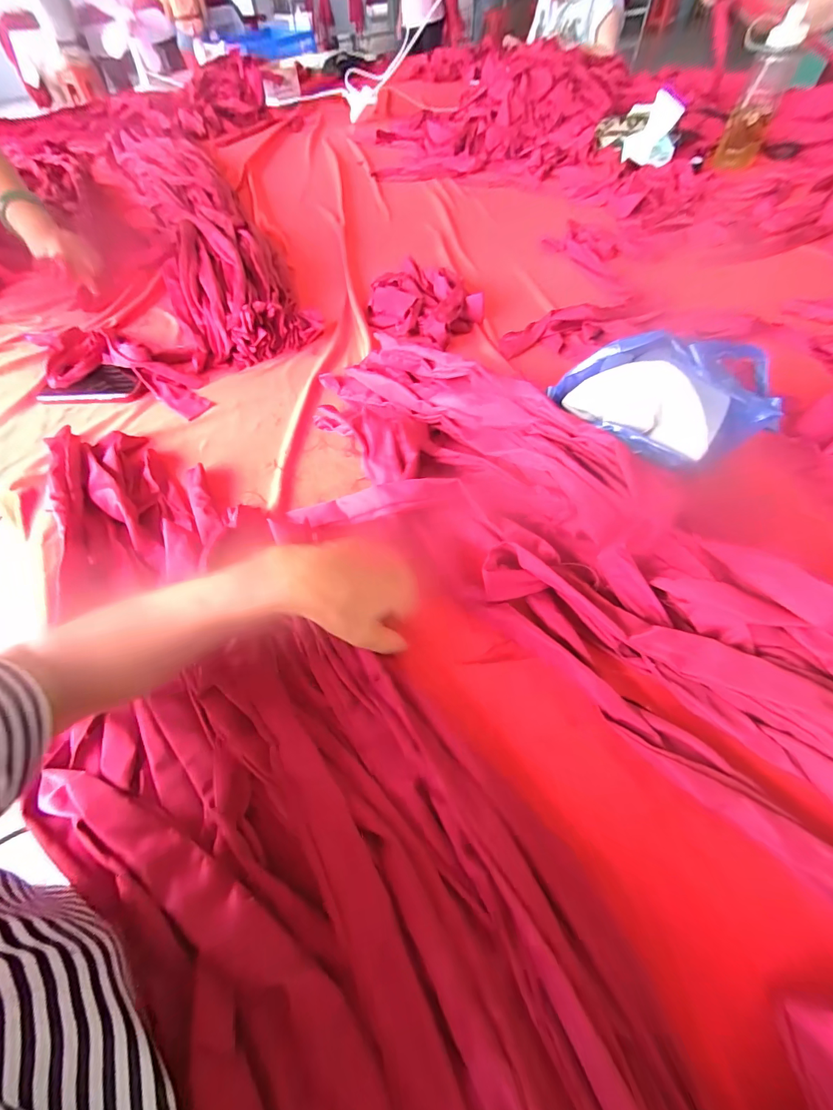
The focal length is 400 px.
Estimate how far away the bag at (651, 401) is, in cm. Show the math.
Opposite edges: (548, 388), (782, 422)
Actual size ≈ 25.9 cm
Size in pixels = √((782 − 548)² + (422 − 388)²) = 236 px
Depth = focal length × actual size / size in pixels = 400 × 25.9 / 236 = 43.9 cm
